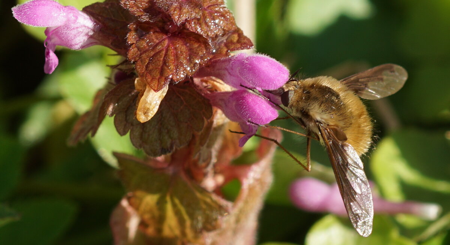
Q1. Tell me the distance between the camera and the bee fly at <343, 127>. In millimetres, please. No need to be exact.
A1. 84

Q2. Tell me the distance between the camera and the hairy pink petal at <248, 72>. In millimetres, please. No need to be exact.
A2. 74

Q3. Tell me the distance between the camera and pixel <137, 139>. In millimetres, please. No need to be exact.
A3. 77

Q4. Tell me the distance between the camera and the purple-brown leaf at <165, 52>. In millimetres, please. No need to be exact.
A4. 72

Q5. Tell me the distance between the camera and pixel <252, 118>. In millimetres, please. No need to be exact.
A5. 75

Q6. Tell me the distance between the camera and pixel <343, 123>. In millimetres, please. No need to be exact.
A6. 83

